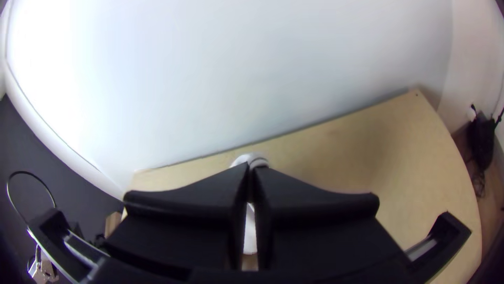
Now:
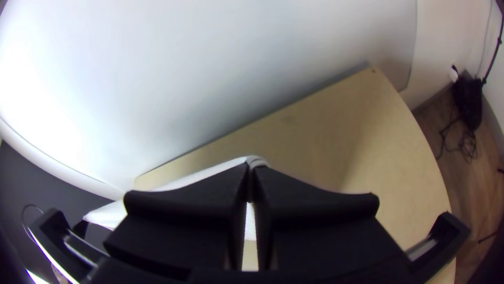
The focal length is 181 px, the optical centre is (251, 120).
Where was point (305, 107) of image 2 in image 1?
[352, 121]
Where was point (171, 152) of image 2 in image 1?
[185, 152]
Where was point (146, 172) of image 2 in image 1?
[148, 170]
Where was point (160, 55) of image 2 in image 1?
[213, 26]
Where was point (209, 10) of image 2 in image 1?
out of view
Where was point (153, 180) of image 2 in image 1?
[154, 180]
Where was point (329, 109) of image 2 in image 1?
[376, 126]
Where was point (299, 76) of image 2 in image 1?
[349, 89]
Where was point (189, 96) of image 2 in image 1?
[230, 86]
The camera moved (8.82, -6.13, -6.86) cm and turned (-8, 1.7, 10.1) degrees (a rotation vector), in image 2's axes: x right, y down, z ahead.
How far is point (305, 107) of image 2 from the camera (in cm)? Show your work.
Match in image 1: (352, 121)
Lens distortion: too large to triangulate
Estimated depth ≈ 48.5 cm
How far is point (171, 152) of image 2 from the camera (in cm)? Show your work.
Match in image 1: (185, 152)
Lens distortion: too large to triangulate
Estimated depth ≈ 67.5 cm
